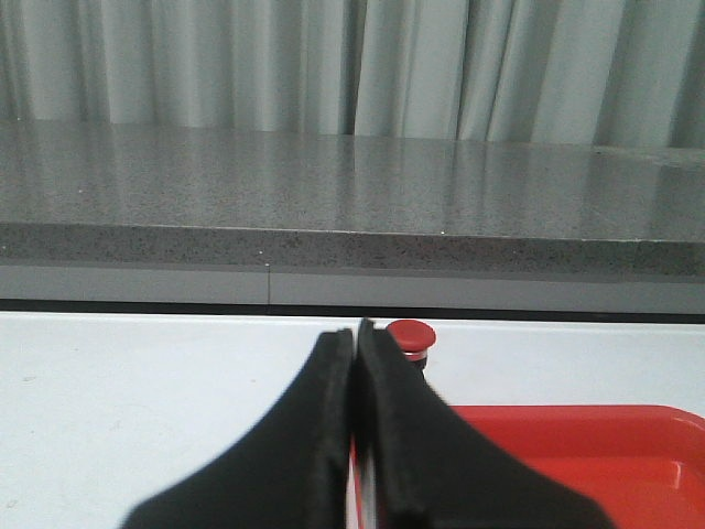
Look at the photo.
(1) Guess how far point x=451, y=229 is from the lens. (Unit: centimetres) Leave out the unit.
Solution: 56.7
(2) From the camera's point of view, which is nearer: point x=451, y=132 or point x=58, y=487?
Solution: point x=58, y=487
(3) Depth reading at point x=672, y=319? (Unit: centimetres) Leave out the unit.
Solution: 60.8
